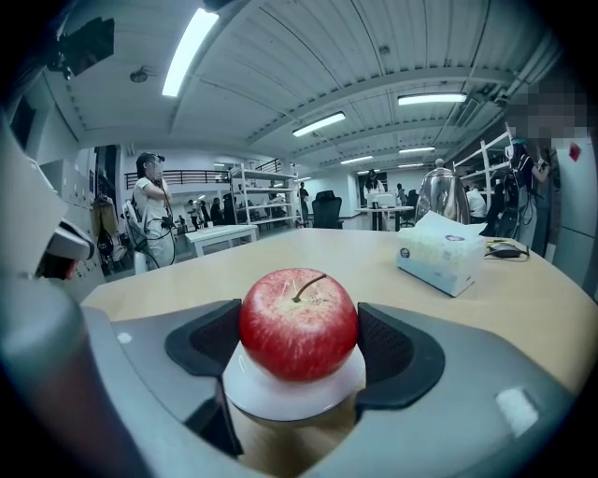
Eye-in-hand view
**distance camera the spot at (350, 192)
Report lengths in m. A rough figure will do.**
4.8

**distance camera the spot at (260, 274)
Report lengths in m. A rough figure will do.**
0.3

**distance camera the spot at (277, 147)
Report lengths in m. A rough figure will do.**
3.9

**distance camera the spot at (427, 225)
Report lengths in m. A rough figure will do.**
0.2

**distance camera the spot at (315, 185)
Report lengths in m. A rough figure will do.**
5.2

